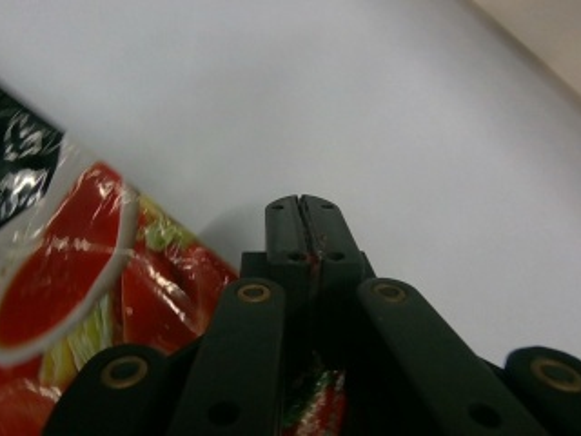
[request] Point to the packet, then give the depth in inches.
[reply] (13, 273), 3.4 in
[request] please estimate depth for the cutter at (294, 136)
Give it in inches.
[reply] cutter not visible
